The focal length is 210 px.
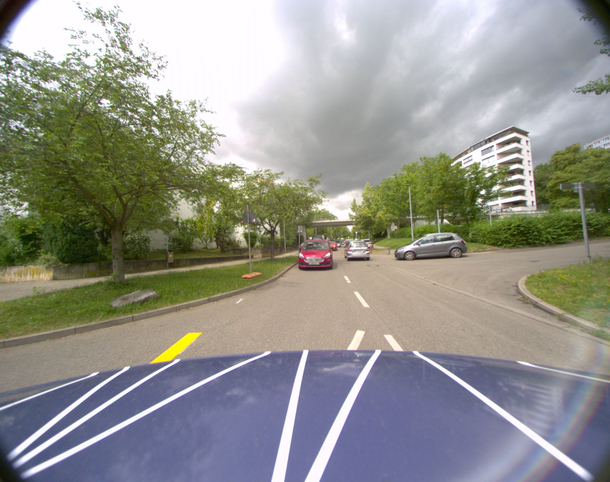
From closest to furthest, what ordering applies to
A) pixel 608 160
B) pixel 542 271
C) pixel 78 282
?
pixel 542 271, pixel 78 282, pixel 608 160

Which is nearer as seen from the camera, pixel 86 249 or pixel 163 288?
pixel 163 288

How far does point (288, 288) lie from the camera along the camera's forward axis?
763cm

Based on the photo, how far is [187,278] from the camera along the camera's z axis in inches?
395

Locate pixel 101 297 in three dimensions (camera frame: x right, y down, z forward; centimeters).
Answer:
(-596, 158, 623)

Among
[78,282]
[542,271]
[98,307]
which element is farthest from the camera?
[78,282]

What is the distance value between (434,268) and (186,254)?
17.9m

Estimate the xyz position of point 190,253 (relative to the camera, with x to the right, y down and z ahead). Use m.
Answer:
(-10.05, 0.86, 18.59)

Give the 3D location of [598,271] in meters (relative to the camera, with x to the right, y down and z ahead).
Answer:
(8.42, 0.81, 6.17)

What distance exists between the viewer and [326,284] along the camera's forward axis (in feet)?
27.7

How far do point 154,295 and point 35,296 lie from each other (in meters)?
5.15

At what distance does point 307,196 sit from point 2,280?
15567mm

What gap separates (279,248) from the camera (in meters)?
28.2

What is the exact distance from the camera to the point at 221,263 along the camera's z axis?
56.6 ft

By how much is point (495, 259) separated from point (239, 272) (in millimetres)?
14379

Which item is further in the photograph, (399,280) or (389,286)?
(399,280)

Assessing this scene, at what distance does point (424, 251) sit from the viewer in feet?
44.0

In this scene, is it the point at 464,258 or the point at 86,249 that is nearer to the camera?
the point at 86,249

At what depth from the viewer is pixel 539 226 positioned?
1434cm

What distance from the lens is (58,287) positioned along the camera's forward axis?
30.2ft

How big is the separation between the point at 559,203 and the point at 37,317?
87.3 feet

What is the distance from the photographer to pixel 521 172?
57.2 meters

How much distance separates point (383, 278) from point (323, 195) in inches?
235
